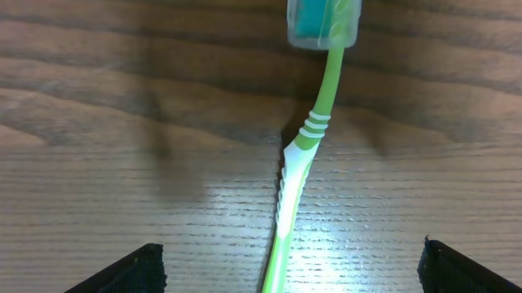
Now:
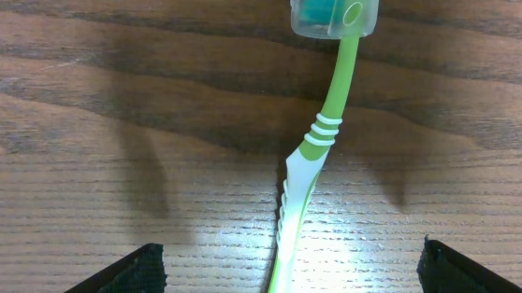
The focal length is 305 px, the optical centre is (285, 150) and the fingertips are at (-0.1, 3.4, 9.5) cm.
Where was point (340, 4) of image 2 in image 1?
[328, 21]
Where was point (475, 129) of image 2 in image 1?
[445, 125]
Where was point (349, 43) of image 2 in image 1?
[335, 53]
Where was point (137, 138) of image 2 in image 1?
[157, 132]
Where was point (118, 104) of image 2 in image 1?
[141, 104]
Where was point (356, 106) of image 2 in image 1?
[342, 105]
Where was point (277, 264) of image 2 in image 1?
[276, 243]
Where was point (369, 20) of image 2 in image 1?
[352, 34]
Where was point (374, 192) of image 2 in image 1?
[359, 179]
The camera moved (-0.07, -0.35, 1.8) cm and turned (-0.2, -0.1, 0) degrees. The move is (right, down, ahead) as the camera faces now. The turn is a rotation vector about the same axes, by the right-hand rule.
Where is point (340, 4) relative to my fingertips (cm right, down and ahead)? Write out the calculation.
Same point in image 1: (328, 21)
Lens distortion: small
Without the rotation = (328, 21) rotated by (0.2, 0.1, 0) degrees = (329, 20)
Parallax in y = 20 − 4 = 16 px
Pixels from centre = 20 − 150 = -130 px
Depth = (focal length × move down − pixels from centre × move ahead) ÷ parallax = (305 × (-0.35) − (-130) × 1.8) ÷ 16 = (-106.75 − (-234)) ÷ 16 = 127.25 ÷ 16 = 8.0 cm
Right of the camera = (x − centre x) × depth ÷ focal length = (340 − 285) × 8.0 ÷ 305 = 1.4 cm
Down from the camera = (y − centre y) × depth ÷ focal length = (4 − 150) × 8.0 ÷ 305 = -3.8 cm
Offset = (right, down, depth) − fingertips = (1.4, -3.8, 8.0) − (-0.1, 3.4, 9.5) = (1.5, -7.2, -1.5) cm
Would the fingertips close on that exact spot? no
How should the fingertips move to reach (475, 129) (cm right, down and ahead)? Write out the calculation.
Same point in image 1: (445, 125)
Lens distortion: small
Without the rotation = (445, 125) rotated by (0.2, 0.1, 0) degrees = (446, 124)
Parallax in x = 446 − 475 = -29 px
Pixels from centre = 446 − 285 = 161 px
Depth = (focal length × move right − pixels from centre × move ahead) ÷ parallax = (305 × (-0.07) − 161 × 1.8) ÷ (-29) = (-21.35 − 289.8) ÷ (-29) = -311.15 ÷ (-29) = 10.7 cm
Right of the camera = (x − centre x) × depth ÷ focal length = (475 − 285) × 10.7 ÷ 305 = 6.7 cm
Down from the camera = (y − centre y) × depth ÷ focal length = (129 − 150) × 10.7 ÷ 305 = -0.7 cm
Offset = (right, down, depth) − fingertips = (6.7, -0.7, 10.7) − (-0.1, 3.4, 9.5) = (6.8, -4.1, 1.2) cm
Would the fingertips close on that exact spot? no
